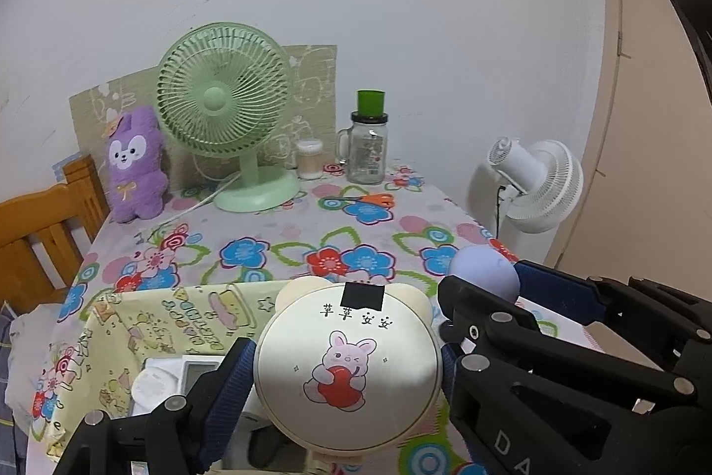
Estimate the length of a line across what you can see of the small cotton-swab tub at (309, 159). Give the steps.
True size ≈ 8.8 cm
Edge pixels: (309, 138), (309, 180)
Size in pixels = 180 - 138 = 42 px
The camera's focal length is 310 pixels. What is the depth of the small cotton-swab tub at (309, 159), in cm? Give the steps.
Distance from the camera = focal length × true size / size in pixels = 310 × 8.8 / 42 = 65.0 cm
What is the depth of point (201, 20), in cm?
40.3
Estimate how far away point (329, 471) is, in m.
0.128
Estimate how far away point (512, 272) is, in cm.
13.6
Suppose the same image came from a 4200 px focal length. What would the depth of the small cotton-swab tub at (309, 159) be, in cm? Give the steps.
Distance from the camera = focal length × true size / size in pixels = 4200 × 8.8 / 42 = 880.0 cm
